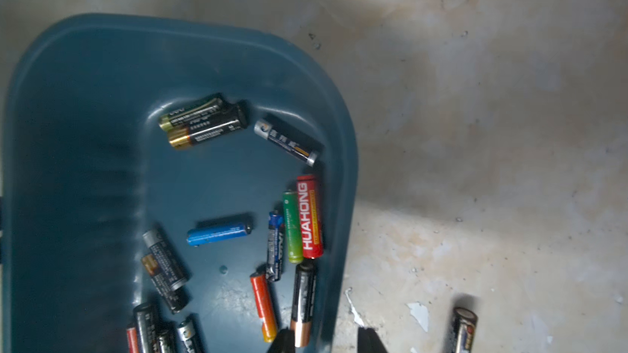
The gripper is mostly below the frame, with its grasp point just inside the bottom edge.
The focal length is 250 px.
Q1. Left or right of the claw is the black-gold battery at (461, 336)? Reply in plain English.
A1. The black-gold battery at (461, 336) lies to the gripper's right.

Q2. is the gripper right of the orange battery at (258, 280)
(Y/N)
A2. Y.

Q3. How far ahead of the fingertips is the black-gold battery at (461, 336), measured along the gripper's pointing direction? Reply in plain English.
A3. Looking down the gripper's axis, the fingertips are behind the black-gold battery at (461, 336) by 3.9 centimeters.

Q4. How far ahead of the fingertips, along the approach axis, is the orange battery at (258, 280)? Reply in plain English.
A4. In the pointing direction, the distance still to close between the jaws and the orange battery at (258, 280) is 6.4 centimeters.

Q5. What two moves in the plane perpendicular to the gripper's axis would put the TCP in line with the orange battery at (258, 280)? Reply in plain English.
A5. The sideways and vertical offset from the gripper's axis to the orange battery at (258, 280) is 4.1 centimeters left and 2.9 centimeters down.

